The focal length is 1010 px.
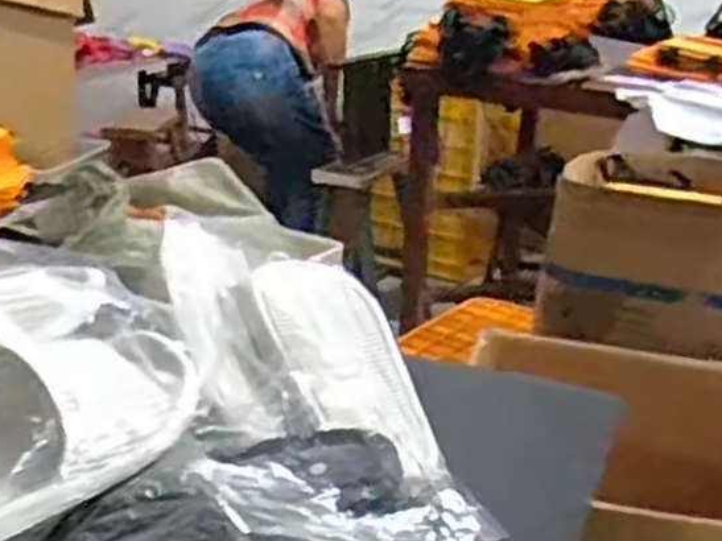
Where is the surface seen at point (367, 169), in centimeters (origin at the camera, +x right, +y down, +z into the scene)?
(2.0, -28.8, 296.7)

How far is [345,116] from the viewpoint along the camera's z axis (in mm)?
2943

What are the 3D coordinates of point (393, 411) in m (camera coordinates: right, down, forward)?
(0.027, 0.117, 0.829)

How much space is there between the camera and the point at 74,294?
73.3cm

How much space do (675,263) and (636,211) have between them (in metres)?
0.110

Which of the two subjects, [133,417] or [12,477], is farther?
[133,417]

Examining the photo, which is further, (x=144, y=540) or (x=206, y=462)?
(x=206, y=462)

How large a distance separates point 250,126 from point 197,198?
146.8 cm

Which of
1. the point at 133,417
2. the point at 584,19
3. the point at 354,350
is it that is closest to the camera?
the point at 133,417

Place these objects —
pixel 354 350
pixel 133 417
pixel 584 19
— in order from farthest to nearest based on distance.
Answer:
pixel 584 19
pixel 354 350
pixel 133 417

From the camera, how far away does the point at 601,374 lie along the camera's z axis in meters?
1.572

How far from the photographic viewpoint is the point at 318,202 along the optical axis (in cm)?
276.1

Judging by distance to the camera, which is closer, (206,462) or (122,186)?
(206,462)

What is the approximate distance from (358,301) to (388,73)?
6.375 ft

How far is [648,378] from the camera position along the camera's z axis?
1540 mm

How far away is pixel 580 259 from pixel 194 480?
3.772 feet

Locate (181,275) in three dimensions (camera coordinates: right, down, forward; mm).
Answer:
(-161, 5, 919)

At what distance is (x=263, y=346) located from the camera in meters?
0.871

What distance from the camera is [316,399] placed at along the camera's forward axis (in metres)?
0.833

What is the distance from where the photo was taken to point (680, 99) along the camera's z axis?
2.182m

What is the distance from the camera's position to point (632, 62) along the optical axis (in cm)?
236.6

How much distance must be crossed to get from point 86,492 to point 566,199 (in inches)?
45.21

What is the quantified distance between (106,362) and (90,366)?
0.046 feet
